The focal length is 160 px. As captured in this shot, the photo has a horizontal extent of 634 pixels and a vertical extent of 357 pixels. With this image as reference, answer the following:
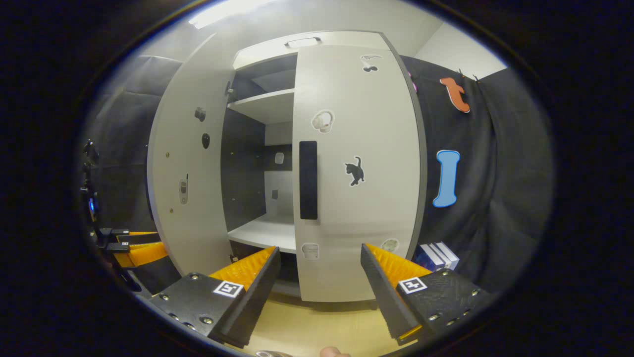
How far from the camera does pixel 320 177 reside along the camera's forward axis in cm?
29.7

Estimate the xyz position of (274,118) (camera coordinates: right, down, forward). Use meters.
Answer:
(-0.164, -0.268, 0.530)

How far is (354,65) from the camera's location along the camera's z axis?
0.266 metres

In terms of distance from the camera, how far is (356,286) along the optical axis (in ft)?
1.014

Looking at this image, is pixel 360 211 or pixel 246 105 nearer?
pixel 360 211

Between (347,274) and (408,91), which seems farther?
(347,274)

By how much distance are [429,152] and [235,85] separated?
0.804 meters

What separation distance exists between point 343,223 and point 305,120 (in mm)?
244

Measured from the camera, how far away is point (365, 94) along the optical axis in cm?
27.0

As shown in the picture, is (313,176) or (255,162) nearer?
(313,176)

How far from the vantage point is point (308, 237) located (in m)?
0.311

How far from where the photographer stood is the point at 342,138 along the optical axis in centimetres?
28.7

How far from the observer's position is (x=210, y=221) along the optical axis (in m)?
0.325

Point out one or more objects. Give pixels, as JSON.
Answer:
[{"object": "grey cabinet", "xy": [317, 49]}]

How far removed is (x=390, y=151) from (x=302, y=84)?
0.811ft

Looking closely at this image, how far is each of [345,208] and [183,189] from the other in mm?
348

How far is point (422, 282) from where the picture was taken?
6.0 centimetres

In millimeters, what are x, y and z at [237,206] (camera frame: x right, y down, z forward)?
(-255, 86, 447)
